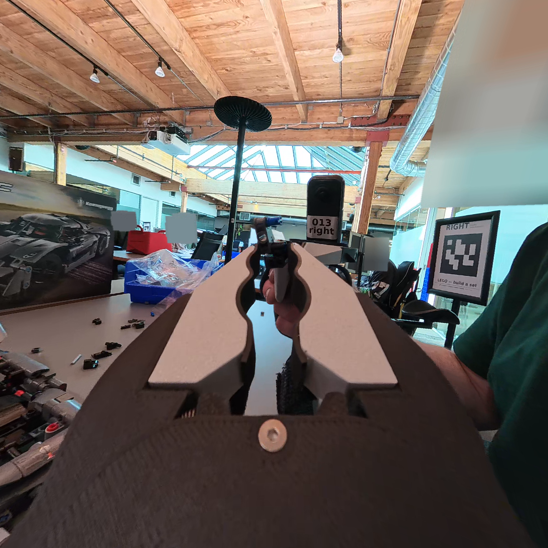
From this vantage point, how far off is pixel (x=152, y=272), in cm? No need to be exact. about 64 centimetres
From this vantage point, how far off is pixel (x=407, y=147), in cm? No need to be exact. about 328 centimetres
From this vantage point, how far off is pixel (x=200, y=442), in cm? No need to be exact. about 5 centimetres
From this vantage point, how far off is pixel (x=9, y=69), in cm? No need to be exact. about 399 centimetres
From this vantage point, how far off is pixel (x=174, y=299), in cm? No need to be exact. about 59 centimetres
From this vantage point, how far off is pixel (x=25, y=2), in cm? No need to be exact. about 238 centimetres
